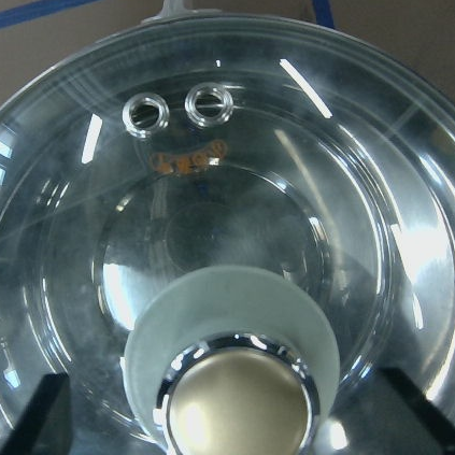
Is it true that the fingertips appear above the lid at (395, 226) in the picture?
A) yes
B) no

B) no

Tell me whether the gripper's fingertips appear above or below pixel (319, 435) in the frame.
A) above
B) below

A) above

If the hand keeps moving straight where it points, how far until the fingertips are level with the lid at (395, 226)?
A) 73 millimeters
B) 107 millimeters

A) 73 millimeters

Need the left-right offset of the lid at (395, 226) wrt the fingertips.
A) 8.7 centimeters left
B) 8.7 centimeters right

B) 8.7 centimeters right

